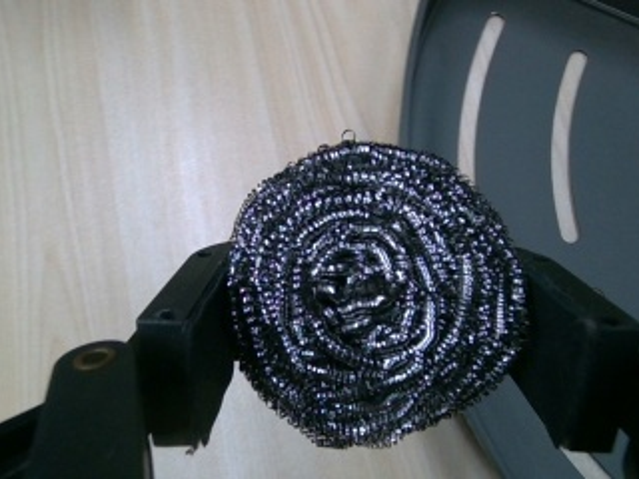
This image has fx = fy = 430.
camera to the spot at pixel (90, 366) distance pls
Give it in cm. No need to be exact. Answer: ~6 cm
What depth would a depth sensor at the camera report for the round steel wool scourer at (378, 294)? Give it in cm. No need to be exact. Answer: ~6 cm
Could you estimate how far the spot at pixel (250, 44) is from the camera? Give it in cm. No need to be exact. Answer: ~21 cm
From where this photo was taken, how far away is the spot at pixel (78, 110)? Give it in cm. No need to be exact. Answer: ~22 cm
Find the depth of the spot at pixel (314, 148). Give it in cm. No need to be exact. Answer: ~20 cm
